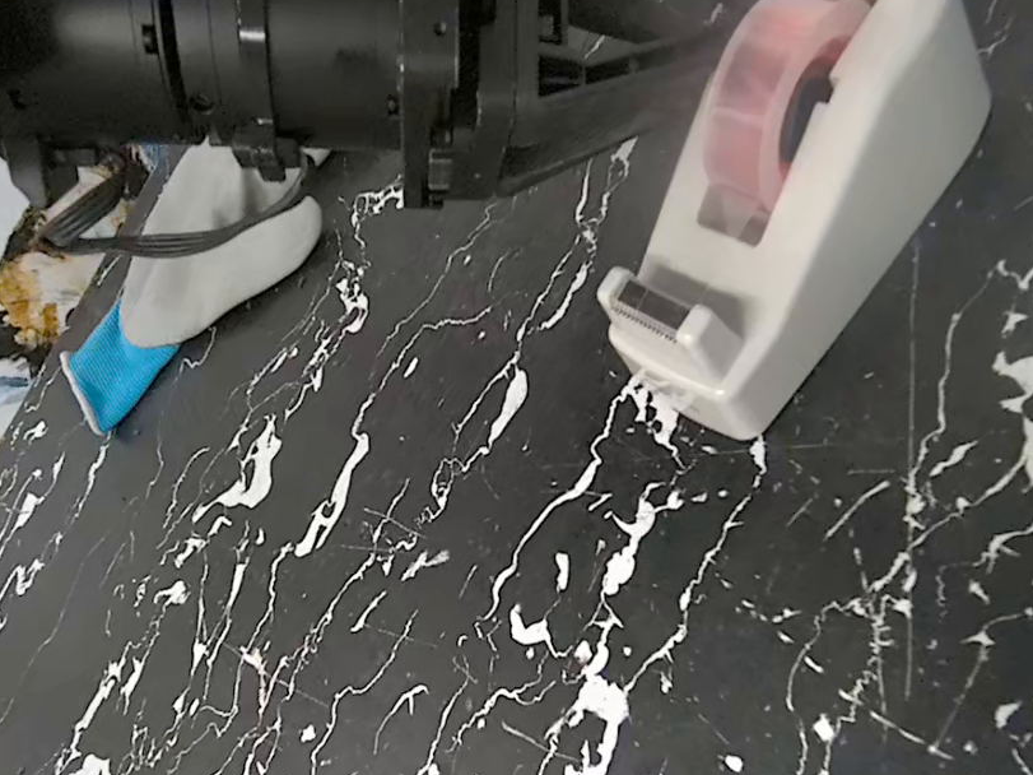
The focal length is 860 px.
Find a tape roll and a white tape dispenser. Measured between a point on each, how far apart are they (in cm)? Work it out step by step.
Tape roll: pixel (795, 33), depth ~ 20.4 cm
White tape dispenser: pixel (837, 129), depth ~ 20.0 cm
Gap in the image plane ~ 2.4 cm
Depth gap = 20.4 - 20.0 = 0.4 cm
Total distance = sqrt(gap in the image plane**2 + depth gap**2) = sqrt(2.4**2 + 0.4**2) = 2.4 cm
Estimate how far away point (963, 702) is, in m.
0.198
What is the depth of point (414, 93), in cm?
19.4
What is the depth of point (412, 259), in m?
0.362
